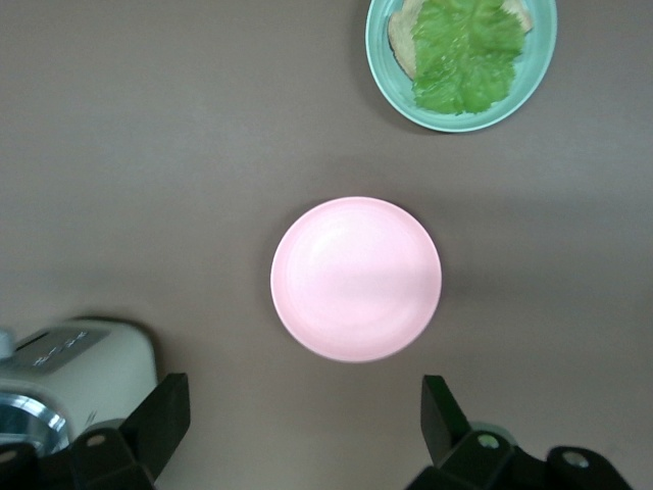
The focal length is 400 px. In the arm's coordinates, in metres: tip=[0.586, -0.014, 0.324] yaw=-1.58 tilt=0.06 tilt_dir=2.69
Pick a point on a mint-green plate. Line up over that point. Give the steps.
Mint-green plate: at (532, 65)
Where the gripper would land: (328, 263)
Error right in the picture ≈ 0.225 m
Error up in the picture ≈ 0.218 m
Picture right, in the arm's axes = (cos(yaw), sin(yaw)) = (cos(-1.58), sin(-1.58)) = (-0.009, -1.000)
Picture up, in the arm's axes = (-sin(yaw), cos(yaw)) = (1.000, -0.009)
Move = error right * picture right + error up * picture up = 0.225 * (-0.009, -1.000) + 0.218 * (1.000, -0.009) = (0.216, -0.227) m
New position = tip + move = (0.586, -0.014) + (0.216, -0.227) = (0.802, -0.241) m
Distance to move = sqrt(0.216^2 + (-0.227)^2) = 0.313 m
Already lined up (within 0.02 m)? 0.313 >= 0.02, so no
